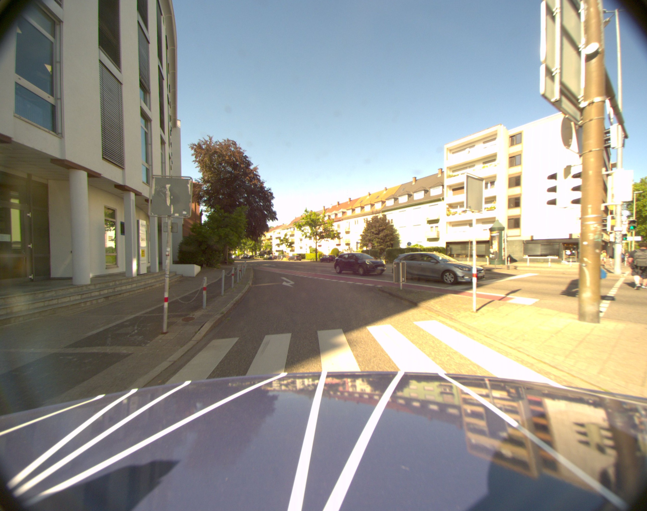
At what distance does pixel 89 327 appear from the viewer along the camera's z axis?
5065 millimetres

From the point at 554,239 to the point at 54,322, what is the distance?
135 ft

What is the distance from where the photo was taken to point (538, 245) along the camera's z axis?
95.1ft

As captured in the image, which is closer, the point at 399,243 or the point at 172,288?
the point at 172,288

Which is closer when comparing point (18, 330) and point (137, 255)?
point (18, 330)

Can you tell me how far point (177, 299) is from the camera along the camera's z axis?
8240 mm

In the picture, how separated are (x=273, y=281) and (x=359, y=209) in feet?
141

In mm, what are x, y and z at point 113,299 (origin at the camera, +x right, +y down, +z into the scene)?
(-6659, 1294, 7158)

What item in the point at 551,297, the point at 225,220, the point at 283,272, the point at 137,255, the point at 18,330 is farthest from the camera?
the point at 225,220

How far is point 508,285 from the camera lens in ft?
33.2

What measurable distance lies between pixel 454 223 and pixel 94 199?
39.4m

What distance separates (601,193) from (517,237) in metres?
33.7

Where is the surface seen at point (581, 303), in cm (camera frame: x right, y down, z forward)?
(496, 87, 438)

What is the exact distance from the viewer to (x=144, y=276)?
10.5 meters

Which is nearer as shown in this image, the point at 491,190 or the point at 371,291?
the point at 371,291

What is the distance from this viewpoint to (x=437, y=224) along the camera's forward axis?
37126mm

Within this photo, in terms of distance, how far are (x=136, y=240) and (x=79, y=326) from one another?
5.78m

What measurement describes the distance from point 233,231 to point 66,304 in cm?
1720

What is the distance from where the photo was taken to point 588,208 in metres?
4.25

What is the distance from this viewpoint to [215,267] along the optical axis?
23.4 meters

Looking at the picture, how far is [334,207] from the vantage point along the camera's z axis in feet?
230

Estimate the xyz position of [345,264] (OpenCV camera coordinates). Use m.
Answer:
(1.45, 0.45, 16.09)

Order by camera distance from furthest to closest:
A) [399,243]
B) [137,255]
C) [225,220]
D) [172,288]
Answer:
[399,243] > [225,220] > [172,288] > [137,255]
